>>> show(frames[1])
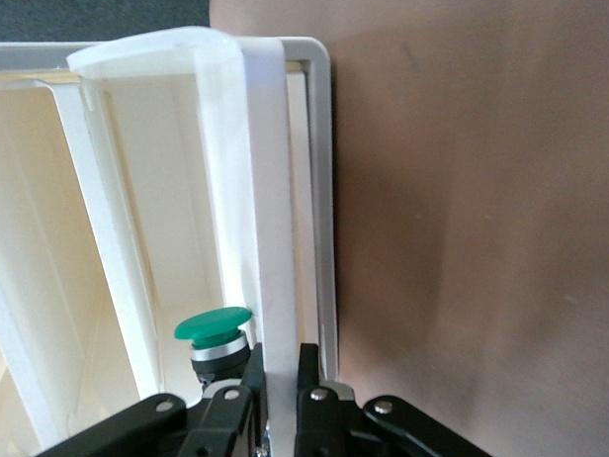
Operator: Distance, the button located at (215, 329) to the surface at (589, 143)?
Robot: 6.1 inches
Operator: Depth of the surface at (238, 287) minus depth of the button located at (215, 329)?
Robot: 3.0 inches
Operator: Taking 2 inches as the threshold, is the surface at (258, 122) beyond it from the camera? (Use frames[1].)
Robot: yep
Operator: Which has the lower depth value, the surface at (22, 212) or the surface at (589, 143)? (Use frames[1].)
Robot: the surface at (589, 143)
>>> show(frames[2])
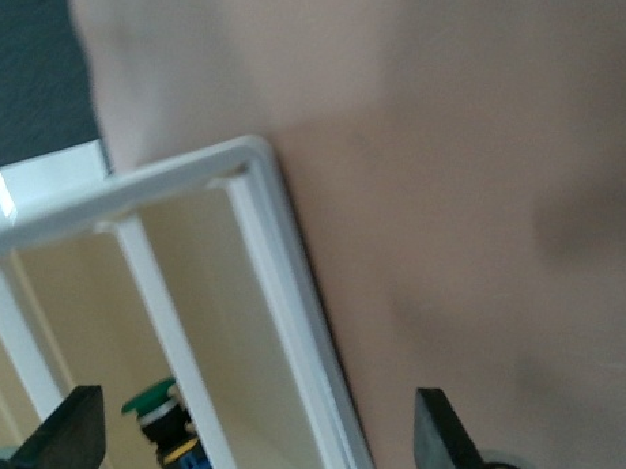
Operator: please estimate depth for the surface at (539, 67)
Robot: 6.0 inches
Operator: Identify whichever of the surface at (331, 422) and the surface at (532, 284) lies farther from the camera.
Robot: the surface at (331, 422)
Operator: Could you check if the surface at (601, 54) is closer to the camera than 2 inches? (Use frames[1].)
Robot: nope
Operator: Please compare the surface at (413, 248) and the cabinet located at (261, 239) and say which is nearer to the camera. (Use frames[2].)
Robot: the surface at (413, 248)
